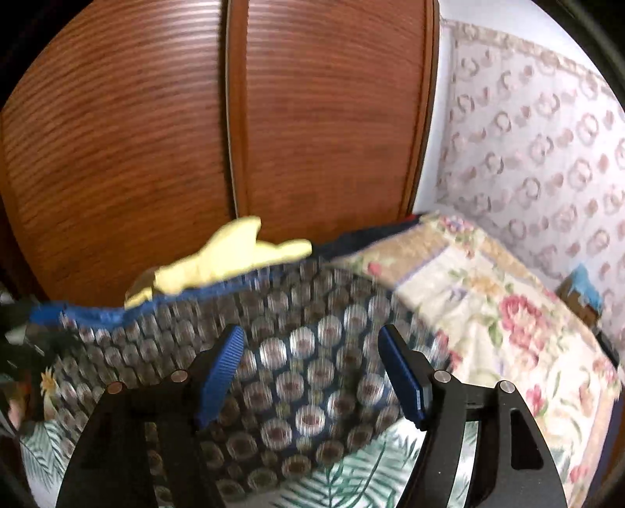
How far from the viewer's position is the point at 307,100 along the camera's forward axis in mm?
566

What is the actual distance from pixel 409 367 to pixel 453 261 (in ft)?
2.80

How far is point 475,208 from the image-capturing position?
4.692 feet

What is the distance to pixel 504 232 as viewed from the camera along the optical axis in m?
1.30

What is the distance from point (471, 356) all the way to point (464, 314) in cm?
14.7

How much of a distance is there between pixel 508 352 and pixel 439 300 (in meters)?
0.28

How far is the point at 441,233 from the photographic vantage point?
918 millimetres

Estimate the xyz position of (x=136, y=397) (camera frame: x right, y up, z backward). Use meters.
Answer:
(-0.064, -0.046, -0.062)

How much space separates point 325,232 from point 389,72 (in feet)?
2.10

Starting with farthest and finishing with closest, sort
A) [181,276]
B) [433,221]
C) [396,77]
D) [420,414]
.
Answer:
1. [433,221]
2. [396,77]
3. [181,276]
4. [420,414]

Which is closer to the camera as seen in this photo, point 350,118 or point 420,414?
point 420,414

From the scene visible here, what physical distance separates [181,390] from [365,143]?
34.14 inches

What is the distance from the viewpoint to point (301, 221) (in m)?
0.79

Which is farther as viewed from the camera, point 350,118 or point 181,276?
point 350,118

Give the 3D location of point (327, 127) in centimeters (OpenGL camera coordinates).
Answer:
(3.5, 41.4, -65.1)

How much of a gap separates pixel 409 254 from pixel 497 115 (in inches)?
49.21

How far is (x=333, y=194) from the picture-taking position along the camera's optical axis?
80.8 centimetres

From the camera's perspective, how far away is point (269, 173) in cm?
63.8

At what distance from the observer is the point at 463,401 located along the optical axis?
62 mm

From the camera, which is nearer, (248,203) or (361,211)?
(248,203)

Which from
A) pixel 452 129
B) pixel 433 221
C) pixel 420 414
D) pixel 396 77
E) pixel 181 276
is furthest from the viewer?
pixel 452 129

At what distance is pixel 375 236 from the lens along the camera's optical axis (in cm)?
85.7

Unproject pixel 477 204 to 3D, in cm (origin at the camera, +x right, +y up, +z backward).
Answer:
(110.9, 43.9, -140.5)
